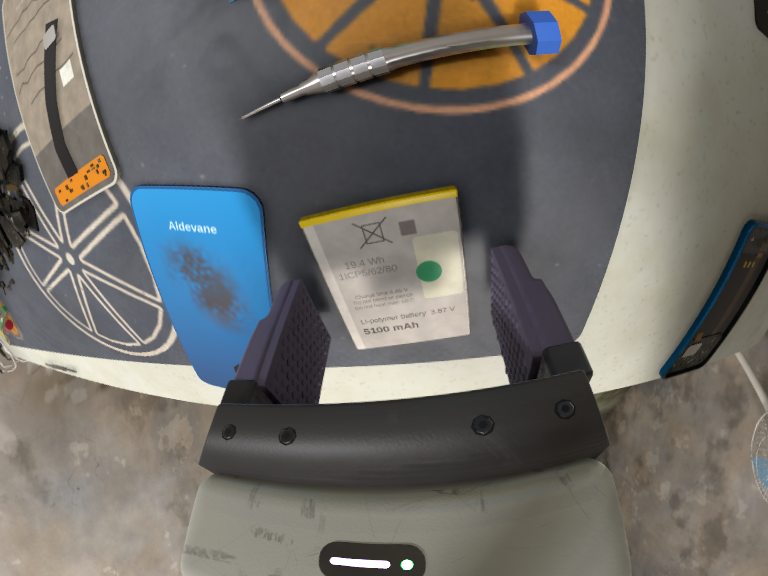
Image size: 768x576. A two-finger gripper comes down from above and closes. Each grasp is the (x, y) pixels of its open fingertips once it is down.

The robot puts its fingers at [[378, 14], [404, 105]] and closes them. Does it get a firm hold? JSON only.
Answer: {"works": true}

